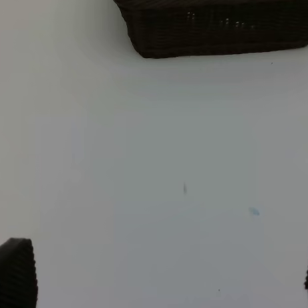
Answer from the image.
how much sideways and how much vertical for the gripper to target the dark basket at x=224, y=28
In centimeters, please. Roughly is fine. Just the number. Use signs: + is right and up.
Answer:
7, 2
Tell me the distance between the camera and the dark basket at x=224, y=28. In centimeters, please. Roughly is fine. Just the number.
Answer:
49
